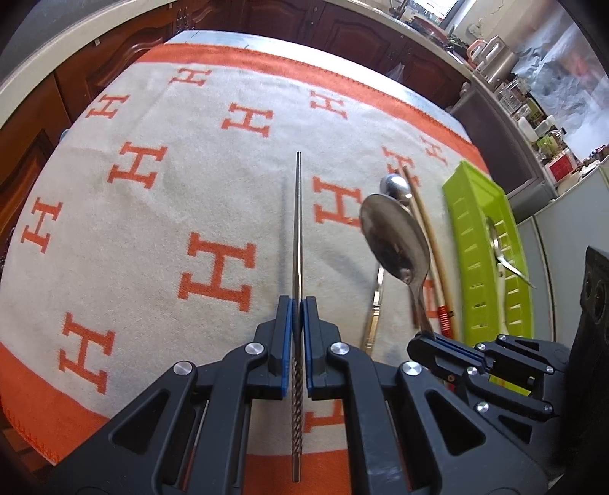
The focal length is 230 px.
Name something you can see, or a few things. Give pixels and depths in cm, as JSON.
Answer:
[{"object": "metal chopstick", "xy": [298, 213], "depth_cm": 16.7}]

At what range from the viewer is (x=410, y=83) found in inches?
31.56

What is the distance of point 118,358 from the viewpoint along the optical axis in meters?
0.098

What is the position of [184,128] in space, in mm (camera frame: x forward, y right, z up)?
(178, -103, 101)

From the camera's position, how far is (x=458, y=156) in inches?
12.60

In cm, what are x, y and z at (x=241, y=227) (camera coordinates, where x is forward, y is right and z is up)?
(15.8, -3.9, 0.8)

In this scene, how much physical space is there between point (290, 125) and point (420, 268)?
17.6cm

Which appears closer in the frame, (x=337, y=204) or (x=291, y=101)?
(x=337, y=204)

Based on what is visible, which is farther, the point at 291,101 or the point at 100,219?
the point at 291,101

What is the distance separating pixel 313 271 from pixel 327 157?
0.111 metres

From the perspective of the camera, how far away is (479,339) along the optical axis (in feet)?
0.515

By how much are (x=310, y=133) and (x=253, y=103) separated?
7.1cm

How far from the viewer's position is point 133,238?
0.429 feet

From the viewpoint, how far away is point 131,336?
0.107 m

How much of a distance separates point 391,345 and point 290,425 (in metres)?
0.093

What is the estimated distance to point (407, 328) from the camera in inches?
6.42

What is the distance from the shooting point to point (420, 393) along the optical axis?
52mm

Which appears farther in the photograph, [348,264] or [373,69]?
[373,69]
